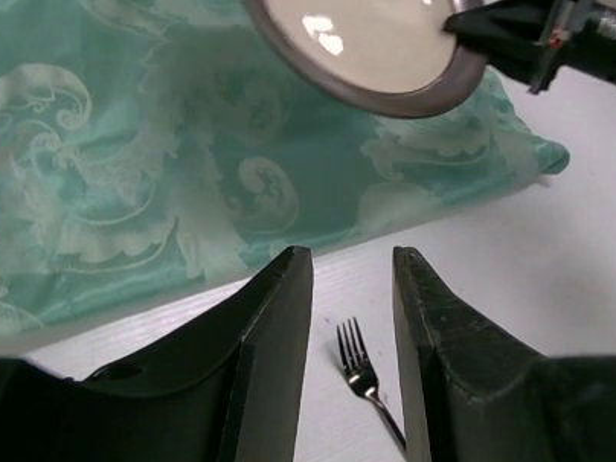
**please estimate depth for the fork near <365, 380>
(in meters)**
The fork near <365, 380> sits about 0.452 meters away.

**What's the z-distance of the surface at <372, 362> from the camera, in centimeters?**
It's 46.4 centimeters away.

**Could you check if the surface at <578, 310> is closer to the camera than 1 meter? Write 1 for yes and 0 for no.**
1

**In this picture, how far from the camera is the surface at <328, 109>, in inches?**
I'd estimate 21.5 inches.

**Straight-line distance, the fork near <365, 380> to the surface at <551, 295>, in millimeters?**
About 223 millimeters, straight-line.

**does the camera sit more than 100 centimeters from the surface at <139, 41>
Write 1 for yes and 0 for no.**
0

